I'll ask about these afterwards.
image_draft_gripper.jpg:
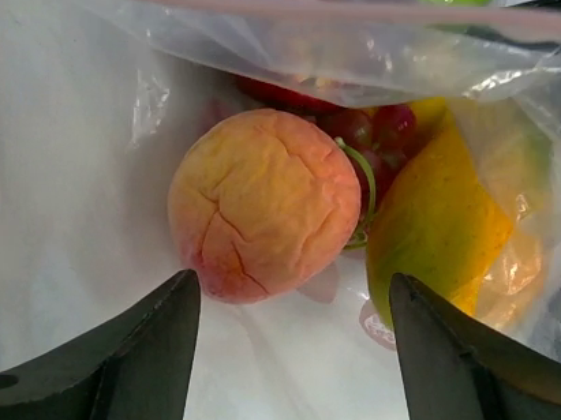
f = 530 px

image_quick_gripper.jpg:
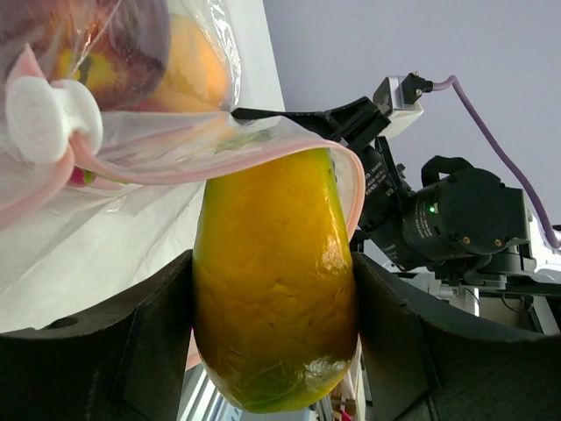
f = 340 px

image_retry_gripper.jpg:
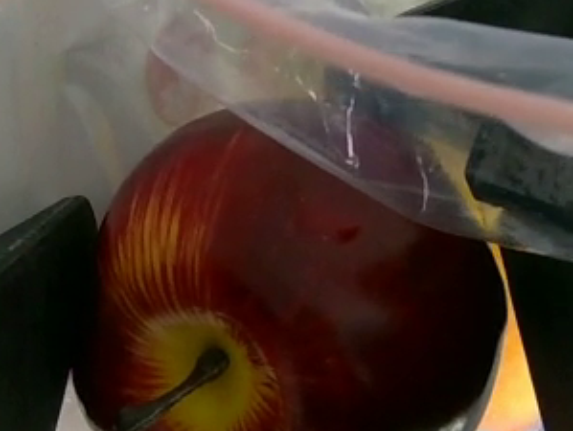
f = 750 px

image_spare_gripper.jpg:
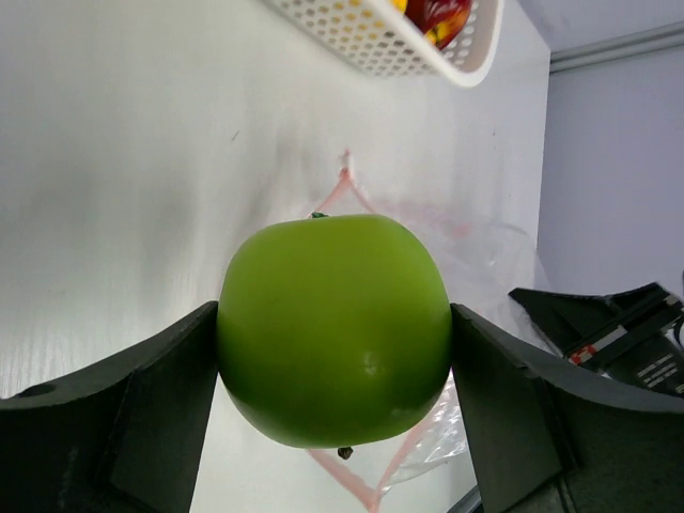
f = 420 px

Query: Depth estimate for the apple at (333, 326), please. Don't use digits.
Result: eleven centimetres
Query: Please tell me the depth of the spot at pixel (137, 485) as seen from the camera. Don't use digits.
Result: eight centimetres
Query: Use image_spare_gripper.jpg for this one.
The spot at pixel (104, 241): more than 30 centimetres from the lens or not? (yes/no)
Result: no
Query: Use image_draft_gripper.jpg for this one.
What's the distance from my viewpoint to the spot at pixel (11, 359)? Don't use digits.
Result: sixteen centimetres
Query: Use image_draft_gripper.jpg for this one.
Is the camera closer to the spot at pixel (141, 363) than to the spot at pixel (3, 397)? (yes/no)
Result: no
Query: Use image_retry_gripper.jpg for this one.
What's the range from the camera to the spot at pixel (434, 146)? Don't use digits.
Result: ten centimetres
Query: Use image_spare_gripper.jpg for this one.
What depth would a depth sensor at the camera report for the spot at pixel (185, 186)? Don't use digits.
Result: twenty-four centimetres
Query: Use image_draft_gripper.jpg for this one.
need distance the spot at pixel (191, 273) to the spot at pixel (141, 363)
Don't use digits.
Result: five centimetres
